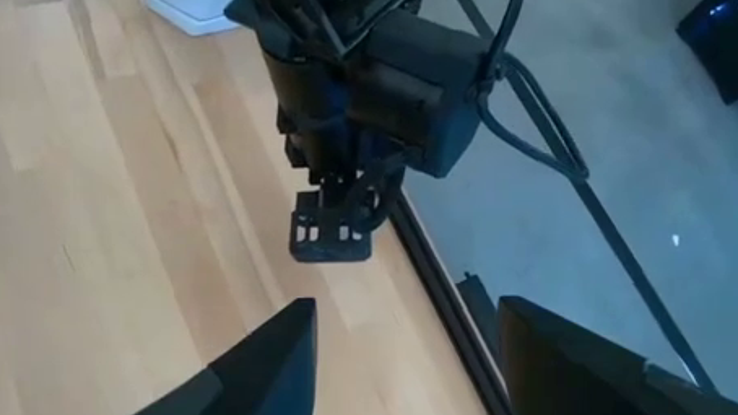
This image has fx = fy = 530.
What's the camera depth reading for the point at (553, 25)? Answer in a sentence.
From the look of it, the point at (553, 25) is 2.33 m from the camera.
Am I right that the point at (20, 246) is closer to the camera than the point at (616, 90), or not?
Yes
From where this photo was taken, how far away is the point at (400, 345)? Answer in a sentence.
From the look of it, the point at (400, 345) is 0.54 m from the camera.
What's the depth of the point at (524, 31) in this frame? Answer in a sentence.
The distance between the lens and the point at (524, 31) is 2.24 m.
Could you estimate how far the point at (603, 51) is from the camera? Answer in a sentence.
In this image, the depth of the point at (603, 51) is roughly 2.38 m.
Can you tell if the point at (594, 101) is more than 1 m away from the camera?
Yes
